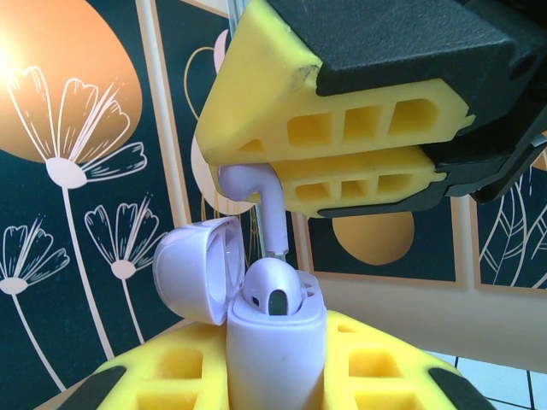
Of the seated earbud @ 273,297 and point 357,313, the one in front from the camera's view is the seated earbud @ 273,297.
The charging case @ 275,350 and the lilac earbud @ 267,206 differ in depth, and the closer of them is the charging case.
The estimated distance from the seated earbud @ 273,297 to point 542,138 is 97 mm.
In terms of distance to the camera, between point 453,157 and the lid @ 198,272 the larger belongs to point 453,157.
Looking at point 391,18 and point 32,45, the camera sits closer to point 391,18.
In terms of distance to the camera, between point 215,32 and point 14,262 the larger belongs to point 215,32.
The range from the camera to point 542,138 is 102 mm.
